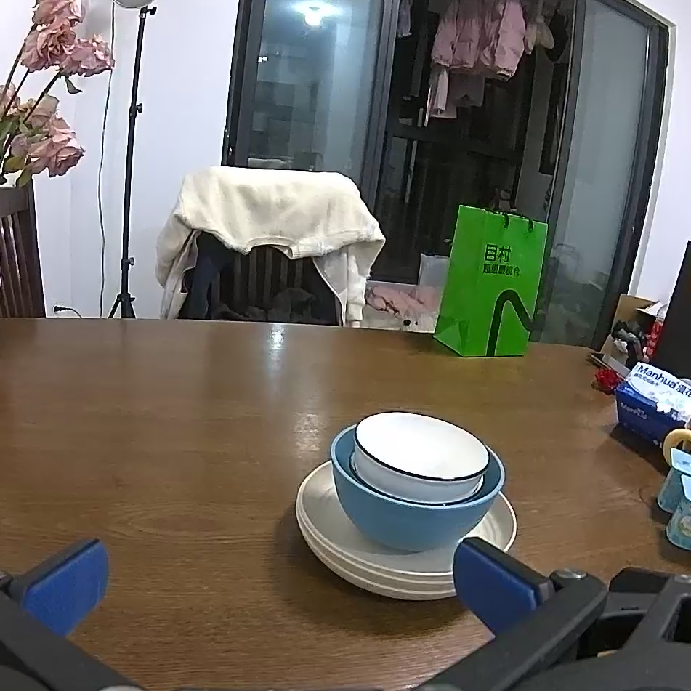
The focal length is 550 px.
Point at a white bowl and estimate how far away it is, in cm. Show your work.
Location: (413, 457)
Opposite edges: (353, 446), (484, 472)
Size in pixels = sqrt((484 - 353)**2 + (472 - 446)**2) = 134 px
Actual size ~ 10.5 cm
Distance = focal length * actual size / size in pixels = 550 * 10.5 / 134 = 43.1 cm
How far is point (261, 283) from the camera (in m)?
1.700
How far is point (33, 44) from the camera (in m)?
0.495
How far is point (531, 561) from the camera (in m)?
0.477
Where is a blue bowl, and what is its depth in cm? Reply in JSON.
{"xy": [408, 526], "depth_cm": 39.6}
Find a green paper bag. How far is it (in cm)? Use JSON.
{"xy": [497, 251], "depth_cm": 90.1}
